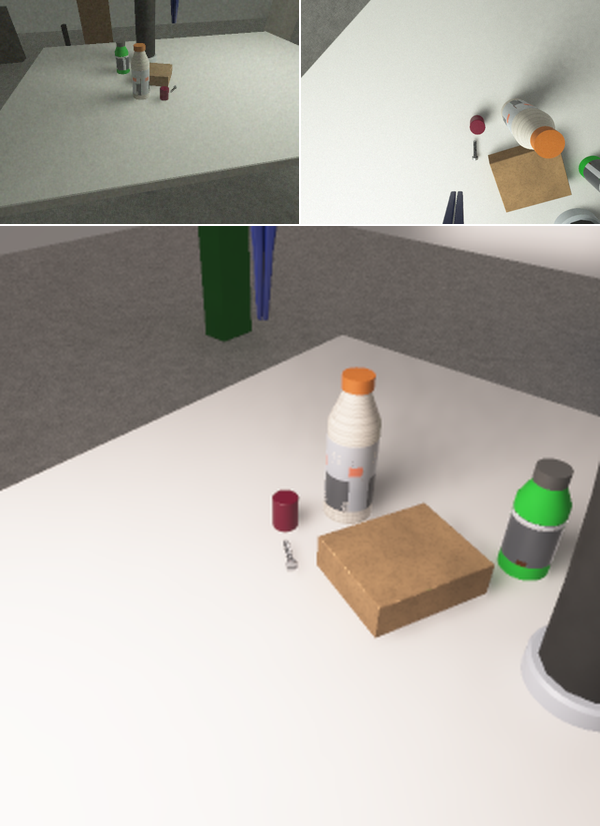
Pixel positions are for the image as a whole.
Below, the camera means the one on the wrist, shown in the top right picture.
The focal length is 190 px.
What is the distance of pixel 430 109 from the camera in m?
0.337

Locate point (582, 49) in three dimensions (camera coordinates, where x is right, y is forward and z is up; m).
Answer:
(0.216, 0.286, 0.103)

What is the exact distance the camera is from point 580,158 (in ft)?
1.063

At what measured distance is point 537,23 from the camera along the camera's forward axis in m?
0.287

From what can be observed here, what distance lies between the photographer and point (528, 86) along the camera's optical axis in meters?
0.309

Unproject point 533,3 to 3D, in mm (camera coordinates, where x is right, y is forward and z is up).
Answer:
(130, 282, 171)

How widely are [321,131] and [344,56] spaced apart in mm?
150

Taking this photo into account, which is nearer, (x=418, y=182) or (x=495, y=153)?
(x=495, y=153)

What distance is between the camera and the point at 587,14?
0.275 meters

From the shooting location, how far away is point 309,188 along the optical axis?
401 mm

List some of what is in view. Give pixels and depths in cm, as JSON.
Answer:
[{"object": "box", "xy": [528, 177], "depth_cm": 30.6}, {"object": "bolt", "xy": [475, 151], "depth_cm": 33.6}, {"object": "cylinder", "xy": [477, 125], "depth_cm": 29.8}, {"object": "bottle", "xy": [533, 128], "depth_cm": 19.4}]

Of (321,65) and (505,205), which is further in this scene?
(321,65)

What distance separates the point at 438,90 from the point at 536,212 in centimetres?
30.7

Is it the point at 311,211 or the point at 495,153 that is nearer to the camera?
the point at 495,153

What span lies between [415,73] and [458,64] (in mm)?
75

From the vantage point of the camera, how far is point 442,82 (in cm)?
32.5

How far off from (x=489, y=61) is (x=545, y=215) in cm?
32.2

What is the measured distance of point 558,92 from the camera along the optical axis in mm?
305
